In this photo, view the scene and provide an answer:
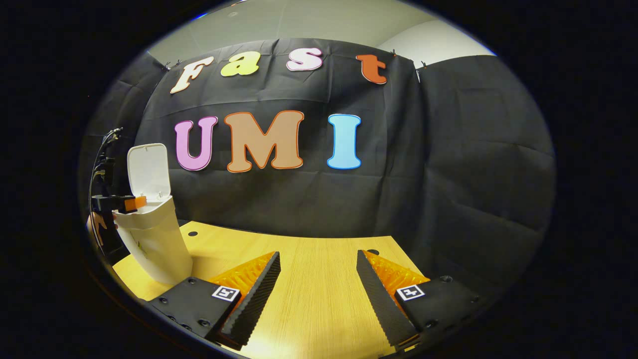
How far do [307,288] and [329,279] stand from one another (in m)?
0.08

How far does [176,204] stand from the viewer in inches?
27.85

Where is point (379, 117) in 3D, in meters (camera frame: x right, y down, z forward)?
(0.322, -0.437, 0.681)

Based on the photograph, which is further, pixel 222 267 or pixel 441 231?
pixel 441 231

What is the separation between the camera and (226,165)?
2.272ft

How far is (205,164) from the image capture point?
26.84 inches

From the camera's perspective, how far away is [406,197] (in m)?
0.78

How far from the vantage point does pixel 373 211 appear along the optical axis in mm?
781

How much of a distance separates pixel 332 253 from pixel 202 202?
0.72 meters

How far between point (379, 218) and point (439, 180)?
0.41 m

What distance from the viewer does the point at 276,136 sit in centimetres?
67.2

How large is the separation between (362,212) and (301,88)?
2.461 ft

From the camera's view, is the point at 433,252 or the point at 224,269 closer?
the point at 224,269

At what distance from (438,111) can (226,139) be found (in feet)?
3.80

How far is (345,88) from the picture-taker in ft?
2.09

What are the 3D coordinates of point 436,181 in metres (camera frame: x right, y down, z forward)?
(0.651, -0.086, 0.693)

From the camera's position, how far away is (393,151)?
72.0cm

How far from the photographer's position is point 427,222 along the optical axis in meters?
0.74

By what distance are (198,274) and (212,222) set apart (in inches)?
17.84

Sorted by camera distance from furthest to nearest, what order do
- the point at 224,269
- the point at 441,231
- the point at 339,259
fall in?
1. the point at 441,231
2. the point at 339,259
3. the point at 224,269

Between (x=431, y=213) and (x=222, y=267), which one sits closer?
(x=222, y=267)

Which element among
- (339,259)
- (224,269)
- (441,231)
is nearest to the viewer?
(224,269)

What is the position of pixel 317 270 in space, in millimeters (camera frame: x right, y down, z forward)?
(11, 285, 498)
